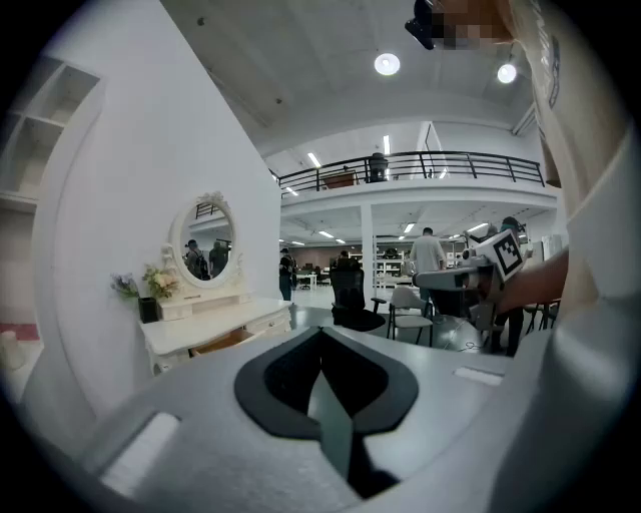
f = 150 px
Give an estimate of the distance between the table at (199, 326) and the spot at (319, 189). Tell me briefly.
Around 402 centimetres.
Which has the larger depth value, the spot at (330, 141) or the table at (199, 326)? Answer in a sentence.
It's the spot at (330, 141).
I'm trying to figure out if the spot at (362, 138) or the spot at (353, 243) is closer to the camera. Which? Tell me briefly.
The spot at (362, 138).
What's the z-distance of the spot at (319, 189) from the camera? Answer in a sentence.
The depth is 397 centimetres.
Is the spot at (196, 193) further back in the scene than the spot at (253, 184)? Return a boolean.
False
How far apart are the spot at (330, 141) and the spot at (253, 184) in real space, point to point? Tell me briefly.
~465 centimetres
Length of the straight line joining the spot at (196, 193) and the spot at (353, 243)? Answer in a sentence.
I get 557 centimetres.
